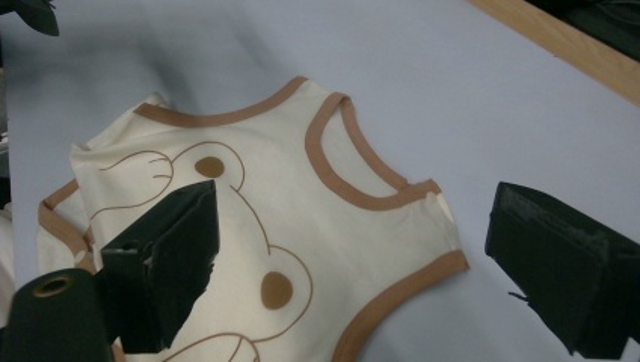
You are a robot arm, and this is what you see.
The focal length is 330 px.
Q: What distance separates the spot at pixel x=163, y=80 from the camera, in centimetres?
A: Roughly 32.5 centimetres.
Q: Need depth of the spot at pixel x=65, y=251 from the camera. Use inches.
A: I'd estimate 8.7 inches.
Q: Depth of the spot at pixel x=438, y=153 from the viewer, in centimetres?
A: Its depth is about 26.6 centimetres.
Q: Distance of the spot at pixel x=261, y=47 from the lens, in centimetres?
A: It's roughly 35.2 centimetres from the lens.
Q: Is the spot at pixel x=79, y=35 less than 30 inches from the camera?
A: Yes
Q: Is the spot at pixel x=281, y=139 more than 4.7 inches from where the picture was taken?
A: Yes
